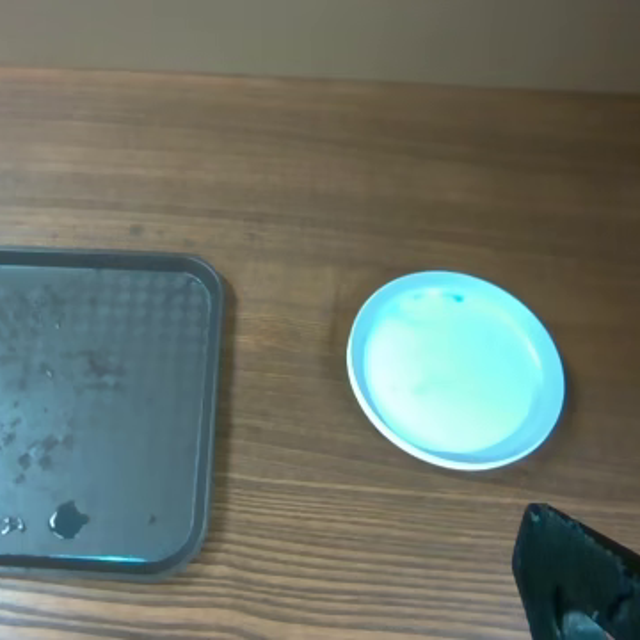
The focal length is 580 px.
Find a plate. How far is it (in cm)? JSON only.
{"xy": [454, 367], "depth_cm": 52.6}
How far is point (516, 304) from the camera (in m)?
0.54
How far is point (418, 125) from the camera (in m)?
0.69
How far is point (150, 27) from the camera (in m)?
0.69
